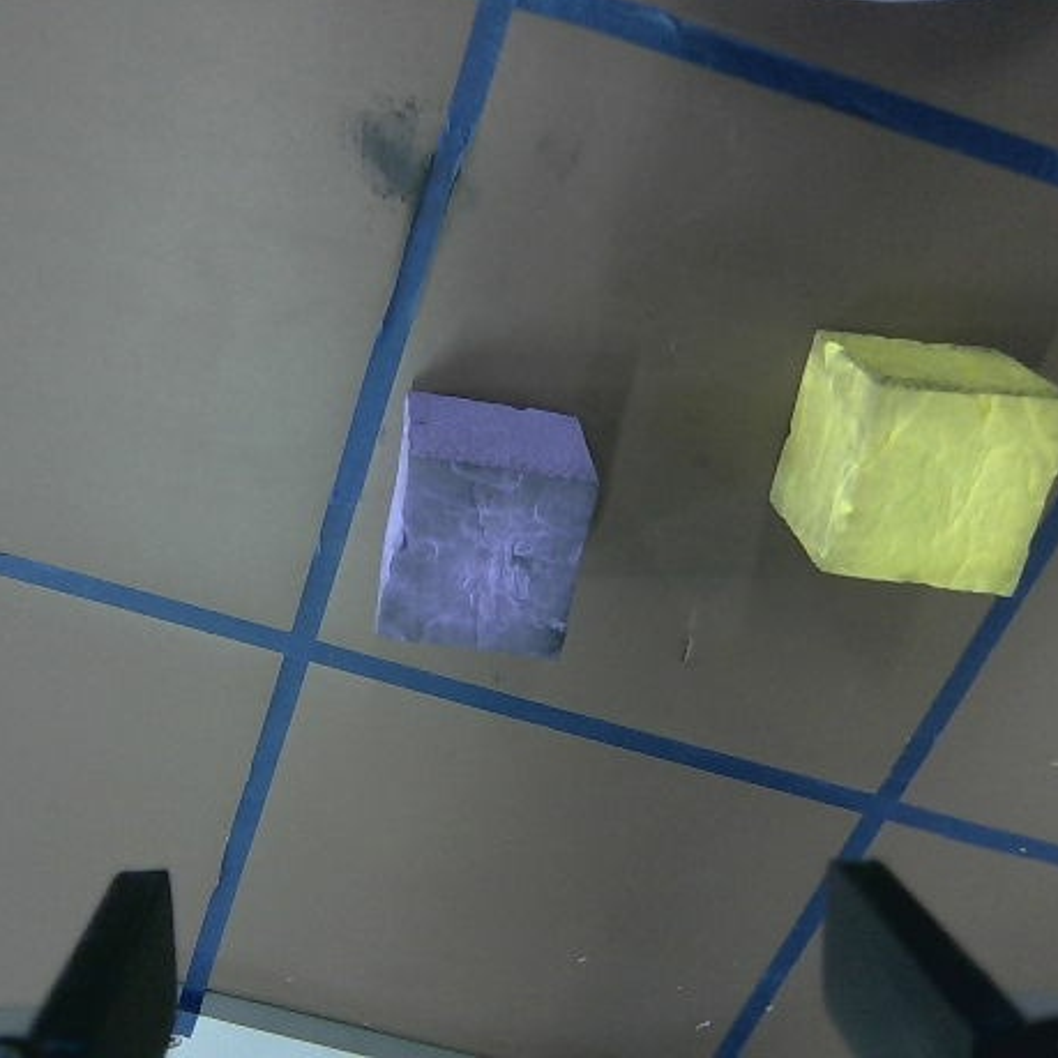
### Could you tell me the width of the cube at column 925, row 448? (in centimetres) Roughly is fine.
8 cm

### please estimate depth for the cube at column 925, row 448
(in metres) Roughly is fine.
0.30 m

